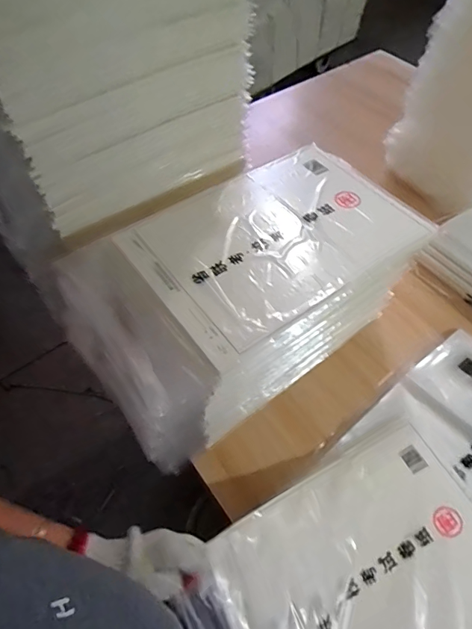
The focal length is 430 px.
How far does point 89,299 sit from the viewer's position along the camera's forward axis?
0.58m

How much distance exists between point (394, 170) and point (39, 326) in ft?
5.09

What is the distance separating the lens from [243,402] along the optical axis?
0.63m

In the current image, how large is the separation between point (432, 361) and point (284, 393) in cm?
26.3

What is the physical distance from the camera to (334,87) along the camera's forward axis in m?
1.34

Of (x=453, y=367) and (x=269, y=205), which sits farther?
(x=453, y=367)

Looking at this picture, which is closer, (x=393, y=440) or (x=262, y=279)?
(x=262, y=279)

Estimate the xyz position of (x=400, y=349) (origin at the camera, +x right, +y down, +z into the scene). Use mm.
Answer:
(301, 65, 786)

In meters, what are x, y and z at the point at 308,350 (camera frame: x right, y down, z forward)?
(0.111, 0.055, 0.656)

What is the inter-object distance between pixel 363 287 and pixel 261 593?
405mm

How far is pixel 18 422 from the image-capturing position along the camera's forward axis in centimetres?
153.8

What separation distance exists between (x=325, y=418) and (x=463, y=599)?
28.2 cm

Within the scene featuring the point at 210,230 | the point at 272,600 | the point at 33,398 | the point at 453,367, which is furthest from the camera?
the point at 33,398

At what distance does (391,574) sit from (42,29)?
0.78 m

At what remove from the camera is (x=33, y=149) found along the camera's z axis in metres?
0.59

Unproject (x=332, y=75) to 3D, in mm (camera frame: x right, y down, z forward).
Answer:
(299, -739, 1327)

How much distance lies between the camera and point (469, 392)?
70.6 centimetres

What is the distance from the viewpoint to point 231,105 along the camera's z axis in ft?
2.48

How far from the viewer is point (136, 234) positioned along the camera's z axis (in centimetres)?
60.1

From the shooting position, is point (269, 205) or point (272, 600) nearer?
point (272, 600)

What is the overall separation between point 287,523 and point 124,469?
103.4 cm

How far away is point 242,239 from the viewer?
0.60 meters

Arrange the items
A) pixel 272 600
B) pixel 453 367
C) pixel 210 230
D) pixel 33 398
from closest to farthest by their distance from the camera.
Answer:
1. pixel 272 600
2. pixel 210 230
3. pixel 453 367
4. pixel 33 398
